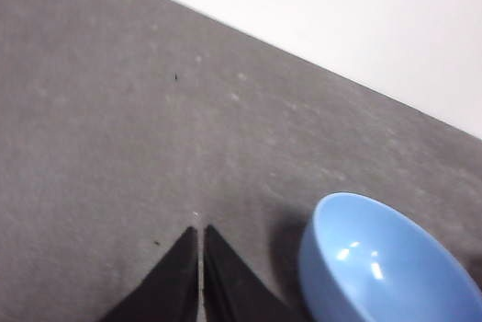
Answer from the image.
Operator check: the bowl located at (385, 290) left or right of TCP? Right.
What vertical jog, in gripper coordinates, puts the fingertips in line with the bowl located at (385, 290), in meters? Down: 0.15 meters.
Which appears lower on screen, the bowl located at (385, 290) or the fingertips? The bowl located at (385, 290).
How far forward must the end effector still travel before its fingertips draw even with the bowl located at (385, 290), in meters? 0.15 meters.
